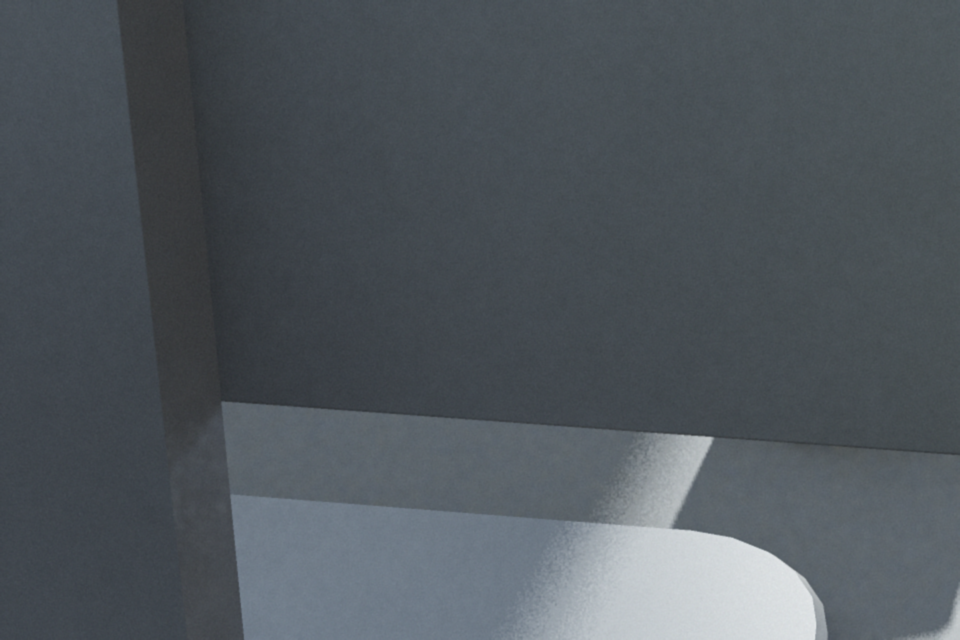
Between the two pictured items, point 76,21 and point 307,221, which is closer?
point 76,21

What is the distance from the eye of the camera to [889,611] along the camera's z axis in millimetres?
463

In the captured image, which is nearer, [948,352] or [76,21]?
[76,21]

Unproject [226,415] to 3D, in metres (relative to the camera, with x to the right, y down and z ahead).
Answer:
(-0.050, 0.019, 0.522)

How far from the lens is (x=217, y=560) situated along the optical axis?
1.195 feet

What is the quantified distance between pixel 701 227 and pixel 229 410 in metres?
0.21

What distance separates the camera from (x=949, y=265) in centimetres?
33.2

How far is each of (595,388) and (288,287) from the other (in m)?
0.04

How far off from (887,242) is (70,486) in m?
0.11

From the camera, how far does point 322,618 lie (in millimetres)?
450

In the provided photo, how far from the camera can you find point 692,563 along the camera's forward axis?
18.12 inches

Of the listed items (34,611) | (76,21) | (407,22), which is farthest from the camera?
(34,611)

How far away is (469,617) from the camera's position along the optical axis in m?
0.45

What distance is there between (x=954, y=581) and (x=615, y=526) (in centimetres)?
6.2

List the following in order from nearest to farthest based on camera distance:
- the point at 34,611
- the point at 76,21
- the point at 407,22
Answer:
the point at 76,21 → the point at 407,22 → the point at 34,611

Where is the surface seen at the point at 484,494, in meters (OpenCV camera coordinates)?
(0.001, 0.033, 0.497)

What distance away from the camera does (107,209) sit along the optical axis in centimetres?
31.7

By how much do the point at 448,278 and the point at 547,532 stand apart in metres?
0.13

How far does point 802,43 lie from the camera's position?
319 mm

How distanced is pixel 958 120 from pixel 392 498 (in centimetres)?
20.0

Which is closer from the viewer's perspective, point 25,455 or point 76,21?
point 76,21

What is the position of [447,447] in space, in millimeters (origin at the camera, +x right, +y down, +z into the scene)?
(-6, 25, 510)

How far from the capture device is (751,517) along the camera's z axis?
19.22 inches
